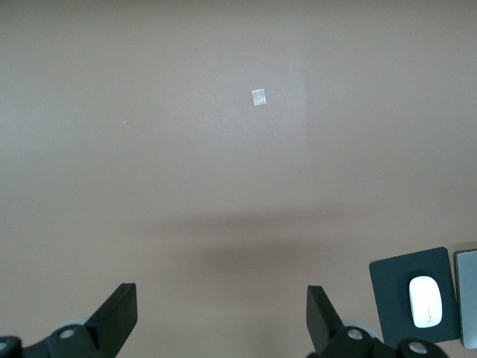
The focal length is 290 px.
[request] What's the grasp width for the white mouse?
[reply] ~6.0 centimeters
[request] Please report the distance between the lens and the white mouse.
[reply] ~58.2 centimeters
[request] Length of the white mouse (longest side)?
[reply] ~10.6 centimeters
